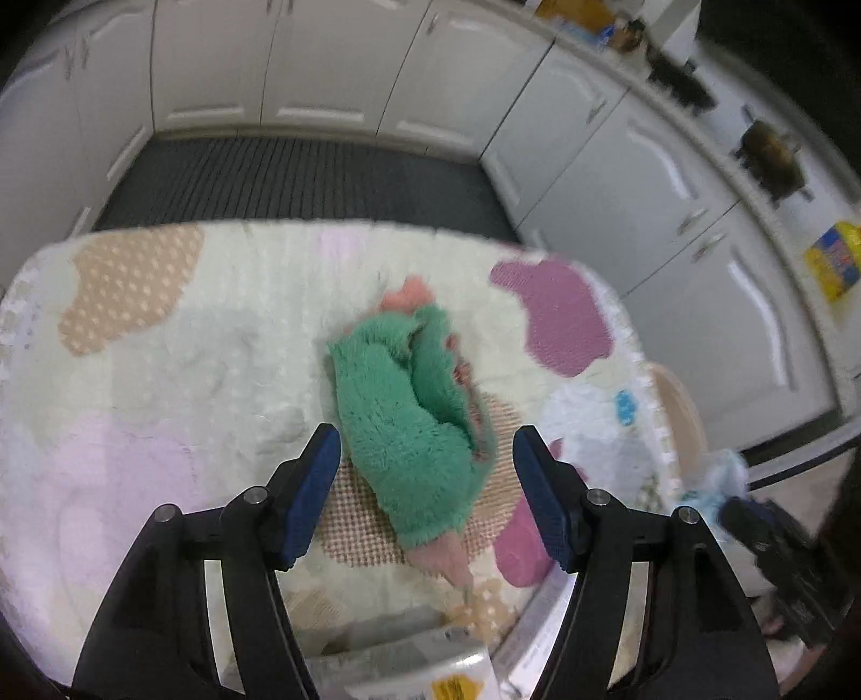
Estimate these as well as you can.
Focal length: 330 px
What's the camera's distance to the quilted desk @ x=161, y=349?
13.8 cm
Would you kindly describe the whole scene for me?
A gripper with two dark fingers is held over a table with a patchwork-patterned covering, where a fuzzy green item with pink ends is lying. Behind the table are kitchen cabinets and a dark strip of floor, with a counter holding pans and other items on the right.
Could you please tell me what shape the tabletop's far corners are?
Rounded
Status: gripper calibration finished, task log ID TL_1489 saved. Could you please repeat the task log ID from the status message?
TL_1489
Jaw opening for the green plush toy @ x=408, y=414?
6.0 cm
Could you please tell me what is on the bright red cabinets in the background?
The cabinets are actually white, and they have small handles on their doors.
